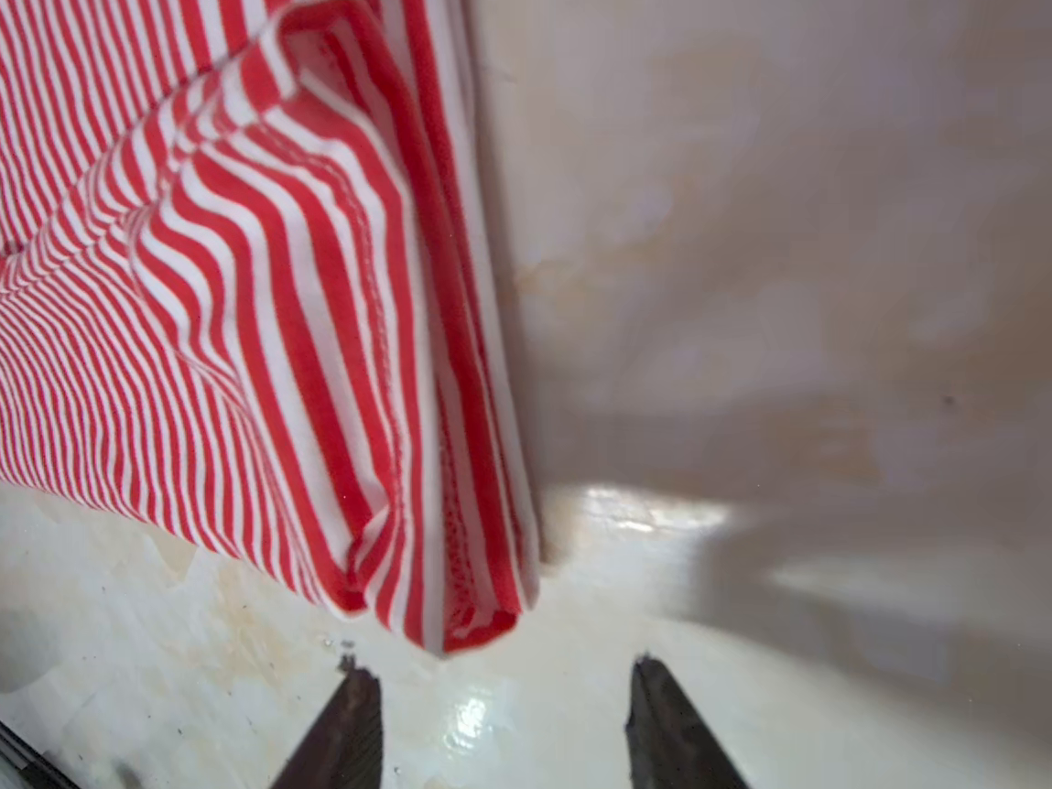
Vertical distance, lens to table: 0.084 m
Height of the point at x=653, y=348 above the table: 0.000 m
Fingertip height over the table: 0.027 m
